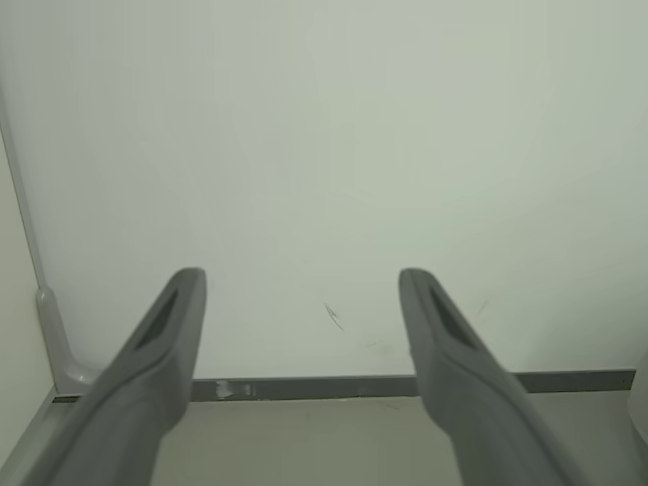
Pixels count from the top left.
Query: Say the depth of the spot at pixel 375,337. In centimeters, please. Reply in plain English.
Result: The camera sees the spot at pixel 375,337 at a depth of 91 cm.
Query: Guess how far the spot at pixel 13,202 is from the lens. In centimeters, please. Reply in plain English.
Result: The spot at pixel 13,202 has a depth from the camera of 76 cm.
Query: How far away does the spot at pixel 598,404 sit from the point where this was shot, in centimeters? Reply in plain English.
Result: The spot at pixel 598,404 lies at roughly 93 cm from the camera.
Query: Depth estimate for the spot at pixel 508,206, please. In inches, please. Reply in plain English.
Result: Looking through the camera, the spot at pixel 508,206 is about 32 in away.
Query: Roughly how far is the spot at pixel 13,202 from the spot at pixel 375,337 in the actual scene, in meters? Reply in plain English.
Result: The spot at pixel 13,202 and the spot at pixel 375,337 sit about 0.66 m from each other.
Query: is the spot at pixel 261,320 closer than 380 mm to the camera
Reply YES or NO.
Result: NO
